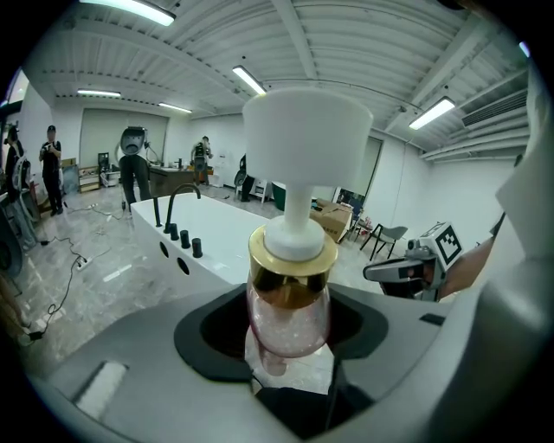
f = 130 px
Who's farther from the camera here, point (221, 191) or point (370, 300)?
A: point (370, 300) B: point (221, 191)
B: point (221, 191)
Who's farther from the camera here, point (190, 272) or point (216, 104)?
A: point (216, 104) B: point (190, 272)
A: point (216, 104)
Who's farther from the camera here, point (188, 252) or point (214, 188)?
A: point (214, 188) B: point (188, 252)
A: point (214, 188)
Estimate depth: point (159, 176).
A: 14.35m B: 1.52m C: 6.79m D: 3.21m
B: 1.52m
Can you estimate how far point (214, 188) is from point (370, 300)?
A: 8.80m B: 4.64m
B: 4.64m
